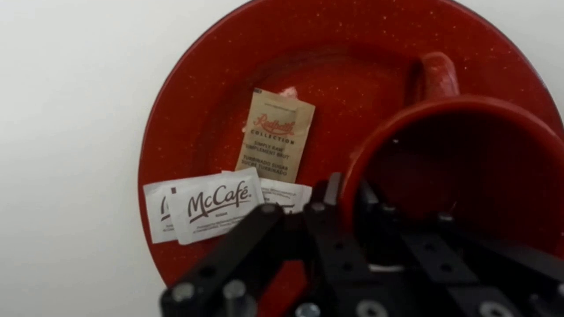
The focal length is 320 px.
> Do you know how wide the brown packet is?
around 4.4 cm
> Please compare the brown packet and the cup and say which is nearer to the camera.
the cup
